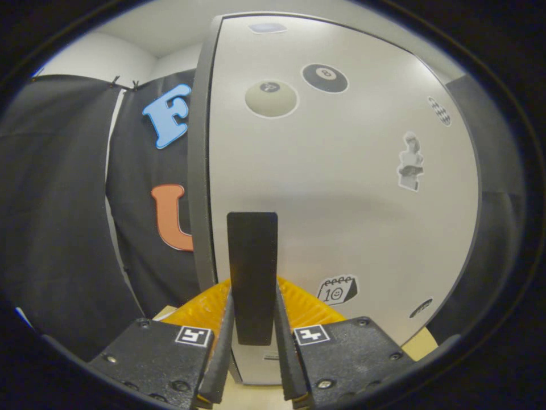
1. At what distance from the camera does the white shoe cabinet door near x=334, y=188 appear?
Roughly 16.3 centimeters
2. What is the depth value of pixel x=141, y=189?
Roughly 75.6 centimeters
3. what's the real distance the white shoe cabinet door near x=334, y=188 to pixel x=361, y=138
Roughly 6.9 centimeters
